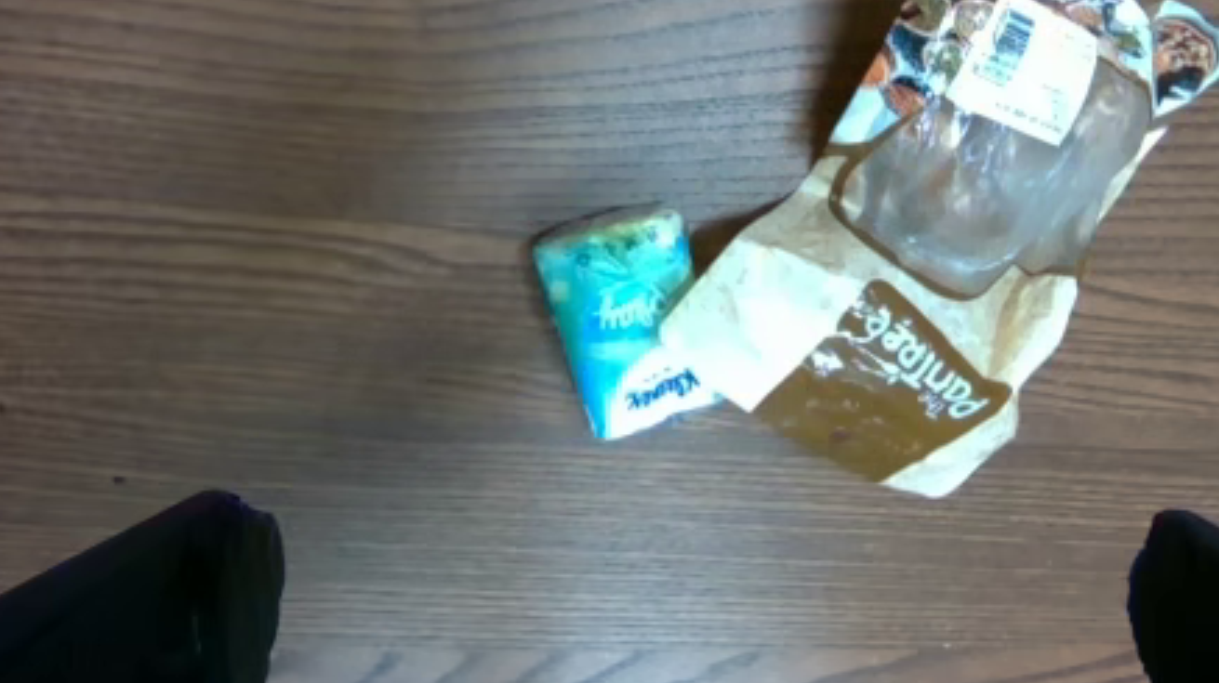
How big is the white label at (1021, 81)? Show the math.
Actual span ≈ 3.9 cm
Opposite edges: (1003, 123), (1053, 11)
Span in pixels = √((1053 - 1003)² + (123 - 11)²) = 123 px
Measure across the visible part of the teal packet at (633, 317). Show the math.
Actual span ≈ 7.5 cm
Opposite edges: (600, 216), (667, 417)
Span in pixels = √((667 - 600)² + (417 - 216)²) = 212 px
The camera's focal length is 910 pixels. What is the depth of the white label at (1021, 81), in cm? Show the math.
Distance = focal length × actual span / span in pixels = 910 × 3.9 / 123 = 28.9 cm
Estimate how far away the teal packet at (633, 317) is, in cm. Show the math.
Distance = focal length × actual span / span in pixels = 910 × 7.5 / 212 = 32.2 cm
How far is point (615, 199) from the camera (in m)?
0.337
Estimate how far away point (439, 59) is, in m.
0.321
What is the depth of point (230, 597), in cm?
9.1
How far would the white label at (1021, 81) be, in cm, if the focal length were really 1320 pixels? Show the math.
Distance = focal length × actual span / span in pixels = 1320 × 3.9 / 123 = 41.9 cm
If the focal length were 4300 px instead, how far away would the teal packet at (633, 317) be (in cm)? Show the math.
Distance = focal length × actual span / span in pixels = 4300 × 7.5 / 212 = 152.1 cm
